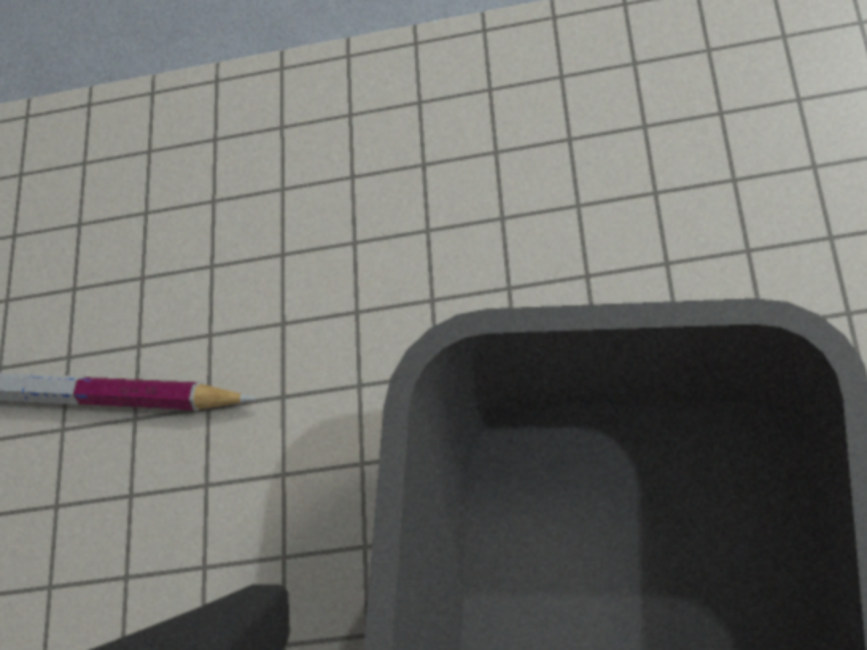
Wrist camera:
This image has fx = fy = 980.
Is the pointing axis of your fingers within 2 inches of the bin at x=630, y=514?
Yes.
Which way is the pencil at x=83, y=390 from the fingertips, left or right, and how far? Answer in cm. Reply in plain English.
In the left-right direction, the pencil at x=83, y=390 is displaced from the claw by 16.1 centimeters to the left.
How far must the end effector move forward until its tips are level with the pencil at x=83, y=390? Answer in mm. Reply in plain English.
Only counting the approach direction, the pencil at x=83, y=390 is forward of the fingertip plane by 164 millimeters.
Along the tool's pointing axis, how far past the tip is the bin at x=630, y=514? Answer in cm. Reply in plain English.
Moving straight along its axis, the tool tip reaches the level of the bin at x=630, y=514 after 13.3 centimeters.
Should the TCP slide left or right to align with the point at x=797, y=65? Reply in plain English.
Relative to the gripper, the point at x=797, y=65 is on the right.
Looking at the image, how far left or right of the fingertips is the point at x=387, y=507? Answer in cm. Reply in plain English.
Relative to the jaws, the side-to-side position of the point at x=387, y=507 is 4.5 centimeters to the left.
